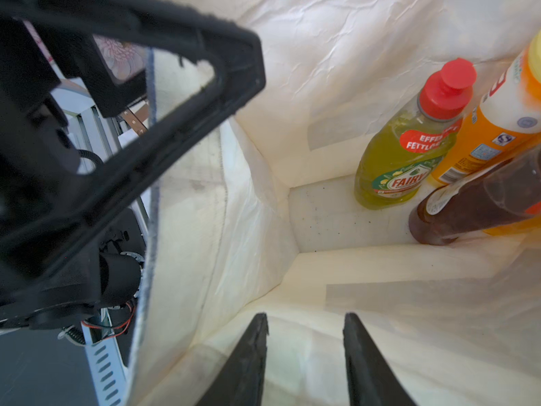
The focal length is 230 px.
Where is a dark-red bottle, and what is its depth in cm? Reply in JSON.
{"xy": [500, 196], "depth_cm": 17.0}
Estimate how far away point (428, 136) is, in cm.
17.3
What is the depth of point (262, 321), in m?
0.088
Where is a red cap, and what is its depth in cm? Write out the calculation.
Location: (445, 95)
Endpoints: (430, 76), (469, 102)
Apparent span = sqrt((469 - 430)**2 + (102 - 76)**2) = 47 px
True span ~ 2.9 cm
Depth = focal length * true span / apparent span = 230 * 2.9 / 47 = 14.2 cm
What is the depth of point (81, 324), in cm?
32.2
